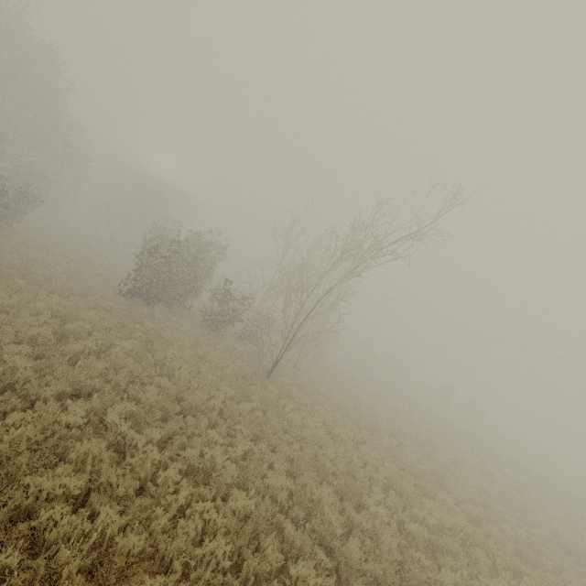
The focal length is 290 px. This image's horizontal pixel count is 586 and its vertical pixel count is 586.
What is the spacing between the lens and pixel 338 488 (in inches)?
336

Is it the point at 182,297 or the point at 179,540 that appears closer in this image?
the point at 179,540

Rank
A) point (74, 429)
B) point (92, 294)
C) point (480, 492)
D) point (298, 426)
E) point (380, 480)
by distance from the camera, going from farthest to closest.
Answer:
point (92, 294)
point (480, 492)
point (298, 426)
point (380, 480)
point (74, 429)

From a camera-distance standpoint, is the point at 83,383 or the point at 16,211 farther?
the point at 16,211

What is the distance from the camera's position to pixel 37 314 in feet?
36.3

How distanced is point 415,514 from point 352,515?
2.82 metres

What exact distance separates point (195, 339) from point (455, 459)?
15555 millimetres

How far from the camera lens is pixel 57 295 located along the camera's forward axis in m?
13.1

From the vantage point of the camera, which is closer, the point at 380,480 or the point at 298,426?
the point at 380,480

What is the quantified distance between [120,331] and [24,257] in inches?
422

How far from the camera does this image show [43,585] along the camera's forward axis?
3.78 meters

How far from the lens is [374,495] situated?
29.2ft

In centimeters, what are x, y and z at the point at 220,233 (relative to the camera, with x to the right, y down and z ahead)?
(-729, -600, 2933)

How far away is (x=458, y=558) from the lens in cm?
787

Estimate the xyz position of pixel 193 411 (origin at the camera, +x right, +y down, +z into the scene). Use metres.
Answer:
(-3.10, 3.70, 9.14)

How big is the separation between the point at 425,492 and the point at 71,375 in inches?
477

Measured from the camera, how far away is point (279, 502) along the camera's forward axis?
6.99m

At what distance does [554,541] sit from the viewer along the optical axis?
420 inches

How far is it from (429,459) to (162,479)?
13829 mm

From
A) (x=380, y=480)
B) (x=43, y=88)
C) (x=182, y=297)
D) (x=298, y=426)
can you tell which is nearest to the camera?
(x=380, y=480)

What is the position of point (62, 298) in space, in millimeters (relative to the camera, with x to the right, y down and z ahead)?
(-10727, 277, 13648)

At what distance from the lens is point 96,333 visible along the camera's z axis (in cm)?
1132
